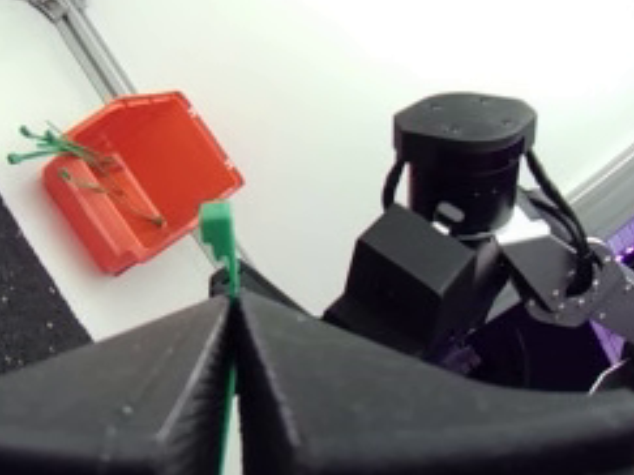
the red box at pixel (131, 176) depth: 73.5 cm
estimated 3D distance, the point at (489, 82) to the red box at pixel (131, 176): 49.7 cm
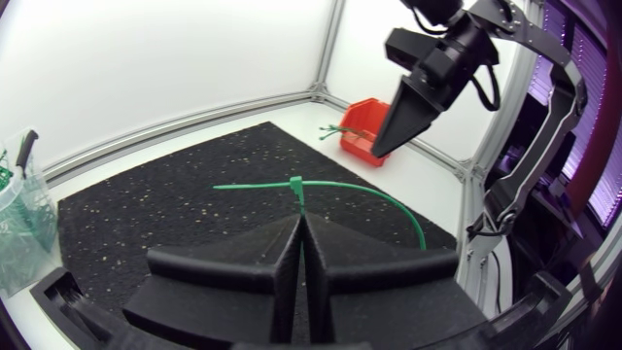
the point at (243, 173) depth: 42.6 cm
estimated 3D distance, the point at (269, 148) to the point at (446, 128): 60.6 cm
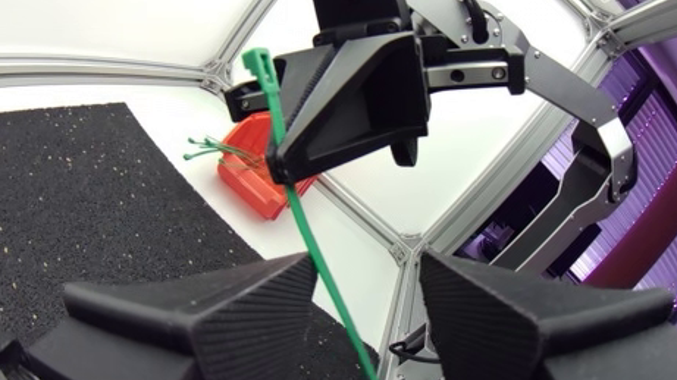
the box at pixel (248, 175) depth: 51.2 cm
estimated 3D distance, the point at (621, 110) to the box at pixel (248, 175): 270.9 cm
